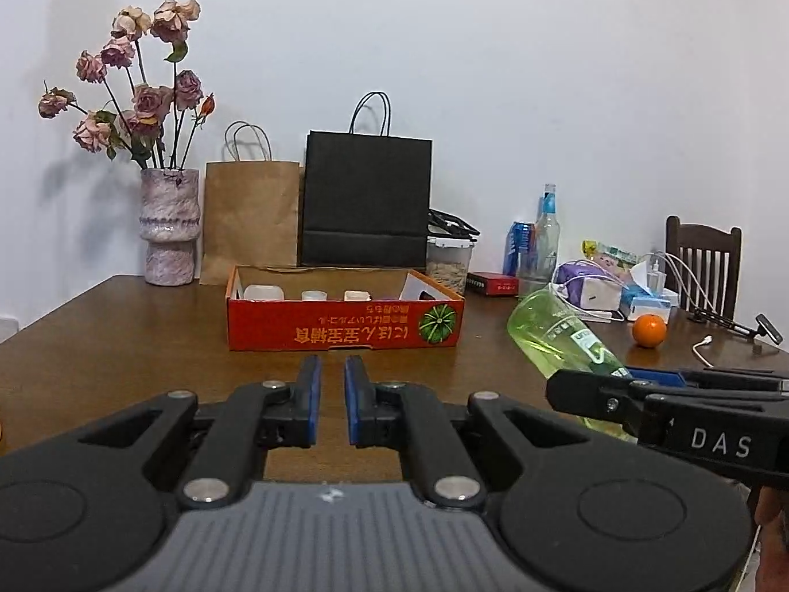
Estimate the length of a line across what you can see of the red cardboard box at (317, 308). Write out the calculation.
Actual size ≈ 31.9 cm
Endpoints: (227, 308), (463, 308)
Apparent size = 463 − 227 = 236 px
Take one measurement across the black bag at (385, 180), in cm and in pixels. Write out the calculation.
Actual size ≈ 24.8 cm
Endpoints: (305, 177), (429, 182)
Apparent size = √((429 − 305)² + (182 − 177)²) = 124 px
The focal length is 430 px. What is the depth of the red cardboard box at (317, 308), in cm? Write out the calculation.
Depth = focal length × actual size / apparent size = 430 × 31.9 / 236 = 58.1 cm
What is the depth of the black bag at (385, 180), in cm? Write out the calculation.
Depth = focal length × actual size / apparent size = 430 × 24.8 / 124 = 86.0 cm
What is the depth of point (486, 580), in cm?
3.9
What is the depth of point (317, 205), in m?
0.832
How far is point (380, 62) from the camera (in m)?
0.891
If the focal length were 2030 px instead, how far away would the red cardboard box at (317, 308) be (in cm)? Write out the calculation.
Depth = focal length × actual size / apparent size = 2030 × 31.9 / 236 = 274.4 cm
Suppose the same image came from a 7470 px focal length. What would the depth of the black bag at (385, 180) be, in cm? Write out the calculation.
Depth = focal length × actual size / apparent size = 7470 × 24.8 / 124 = 1494.0 cm
